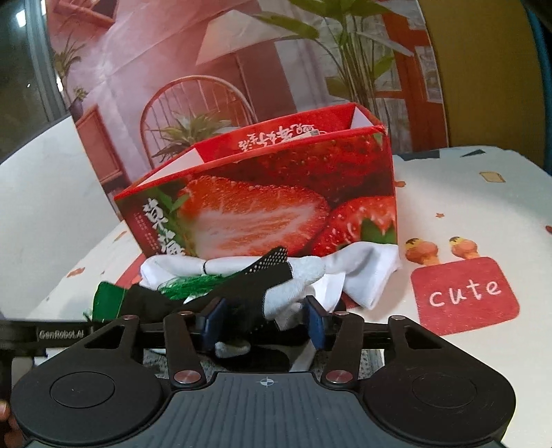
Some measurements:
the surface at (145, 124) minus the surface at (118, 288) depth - 49.0cm.
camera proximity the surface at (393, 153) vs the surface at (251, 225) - The surface at (251, 225).
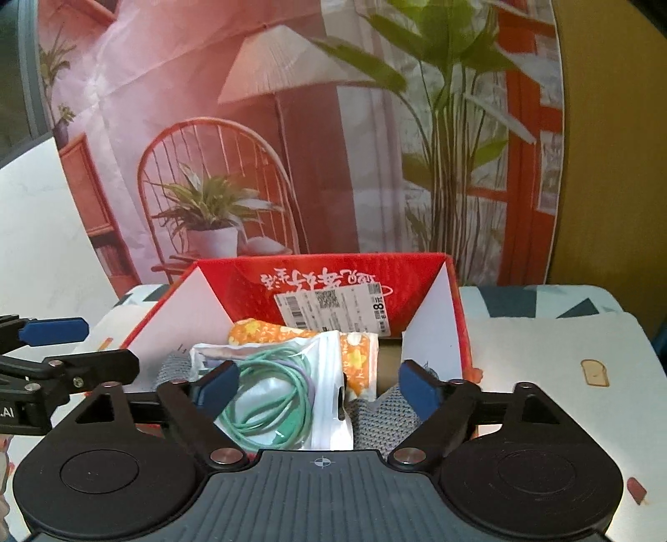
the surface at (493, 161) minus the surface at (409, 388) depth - 31.8cm.
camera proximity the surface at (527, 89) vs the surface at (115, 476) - The surface at (115, 476).
